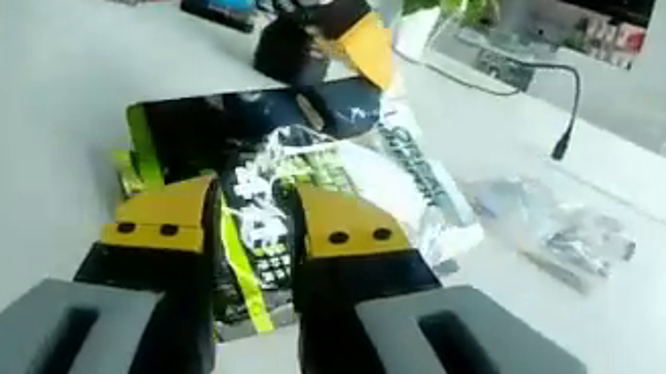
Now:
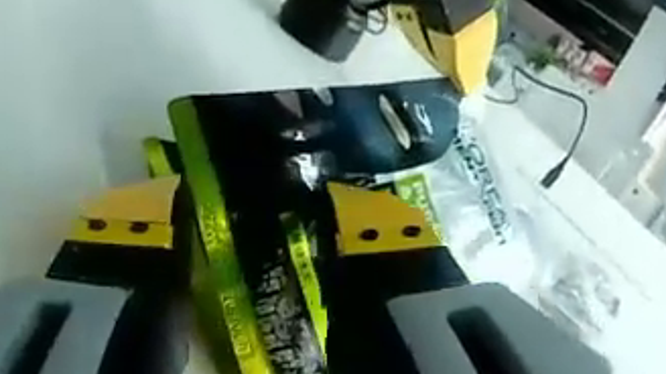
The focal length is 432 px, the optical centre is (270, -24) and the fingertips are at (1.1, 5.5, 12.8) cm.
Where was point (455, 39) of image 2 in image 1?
[342, 42]
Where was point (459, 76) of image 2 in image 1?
[364, 71]
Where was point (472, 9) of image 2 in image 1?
[350, 15]
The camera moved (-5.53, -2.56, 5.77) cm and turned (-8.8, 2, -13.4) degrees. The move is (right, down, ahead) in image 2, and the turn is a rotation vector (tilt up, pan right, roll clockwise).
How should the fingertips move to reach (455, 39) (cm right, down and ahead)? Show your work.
Same point in image 1: (342, 42)
Lens distortion: too large to triangulate
Estimated depth ≈ 16.1 cm
Right of the camera ≈ 7.5 cm
Down from the camera ≈ 2.5 cm
From the fingertips = (right, down, depth) - fingertips = (7.5, 2.5, 16.1) - (1.1, 5.5, 12.8) = (6.4, -3.0, 3.3) cm
Would closing now pinch that exact spot? no
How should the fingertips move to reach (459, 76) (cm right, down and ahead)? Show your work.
Same point in image 1: (364, 71)
Lens distortion: too large to triangulate
Estimated depth ≈ 17.0 cm
Right of the camera ≈ 8.2 cm
Down from the camera ≈ 4.3 cm
From the fingertips = (right, down, depth) - fingertips = (8.2, 4.3, 17.0) - (1.1, 5.5, 12.8) = (7.1, -1.2, 4.2) cm
Would closing now pinch that exact spot? no
